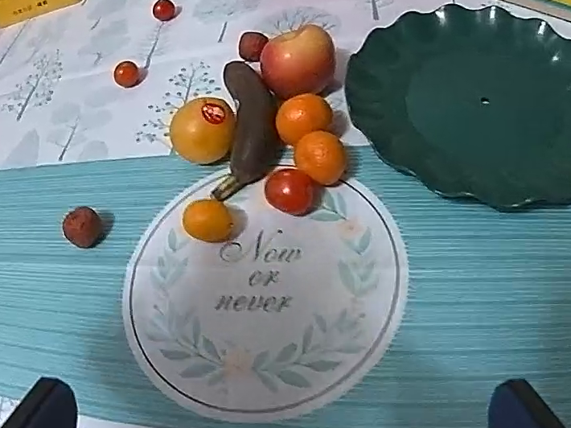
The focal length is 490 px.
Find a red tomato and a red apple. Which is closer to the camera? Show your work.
Red tomato: pixel (287, 187), depth ≈ 34.7 cm
Red apple: pixel (296, 63), depth ≈ 38.7 cm
Comparison: 34.7 < 38.7
Answer: red tomato
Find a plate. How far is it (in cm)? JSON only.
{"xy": [502, 111], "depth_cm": 37.2}
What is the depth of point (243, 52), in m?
0.460
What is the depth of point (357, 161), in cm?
38.0
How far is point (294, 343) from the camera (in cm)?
31.2
